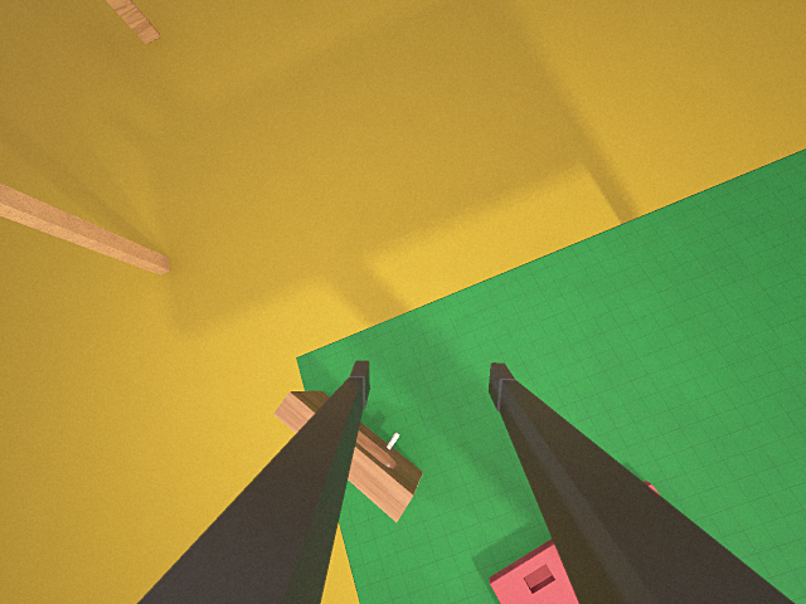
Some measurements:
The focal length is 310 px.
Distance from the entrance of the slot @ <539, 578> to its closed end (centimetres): 1
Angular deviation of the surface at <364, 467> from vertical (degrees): 90
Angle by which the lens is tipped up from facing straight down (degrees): 18
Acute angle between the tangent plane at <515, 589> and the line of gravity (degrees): 90
